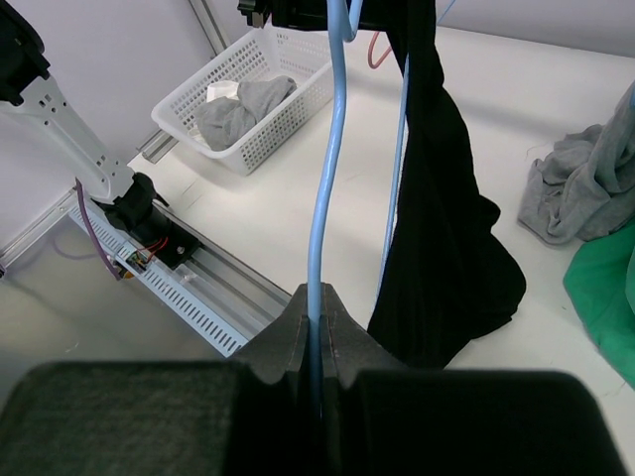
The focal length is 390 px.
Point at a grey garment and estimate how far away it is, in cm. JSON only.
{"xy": [223, 119], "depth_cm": 75.9}
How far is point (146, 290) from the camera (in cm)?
67.4
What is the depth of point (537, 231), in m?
0.550
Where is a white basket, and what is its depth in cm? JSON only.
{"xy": [272, 52], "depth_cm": 88.9}
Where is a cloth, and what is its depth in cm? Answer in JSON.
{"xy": [600, 275], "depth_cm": 49.1}
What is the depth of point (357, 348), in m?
0.083
